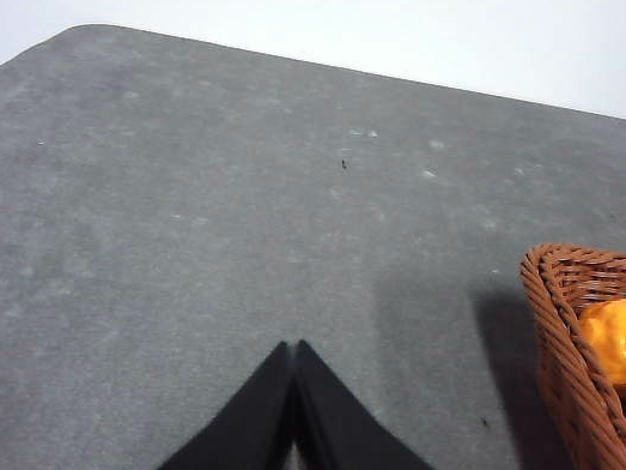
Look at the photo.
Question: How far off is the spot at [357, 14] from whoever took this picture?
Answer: Around 69.1 centimetres.

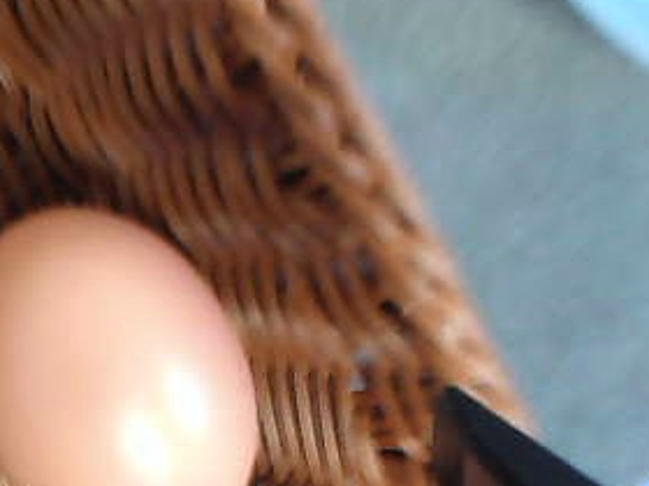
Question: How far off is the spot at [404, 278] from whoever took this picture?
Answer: Around 16.5 centimetres.

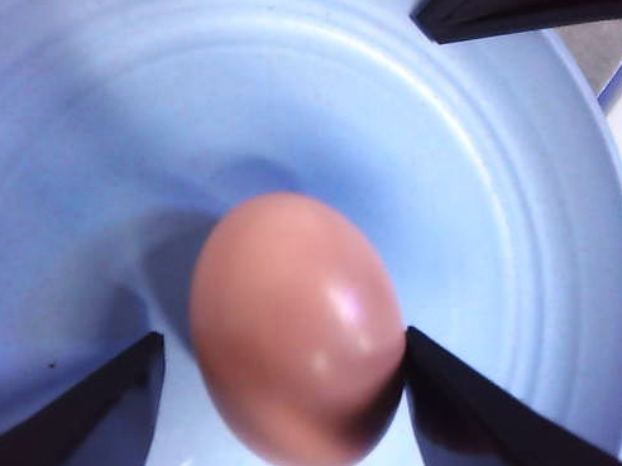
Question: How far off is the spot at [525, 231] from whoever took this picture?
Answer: Around 17.6 centimetres.

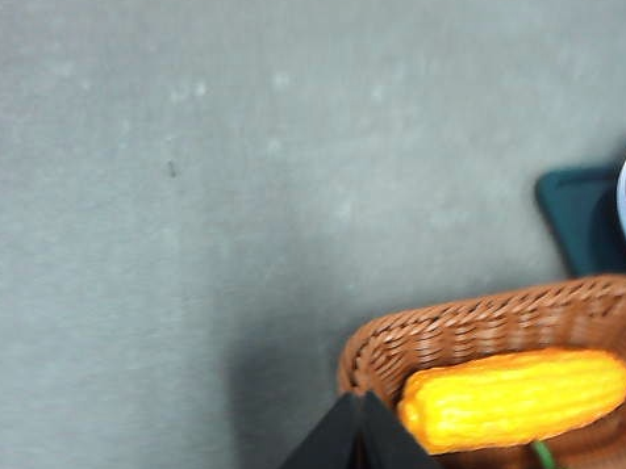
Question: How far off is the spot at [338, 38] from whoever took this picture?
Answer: Around 56.0 centimetres.

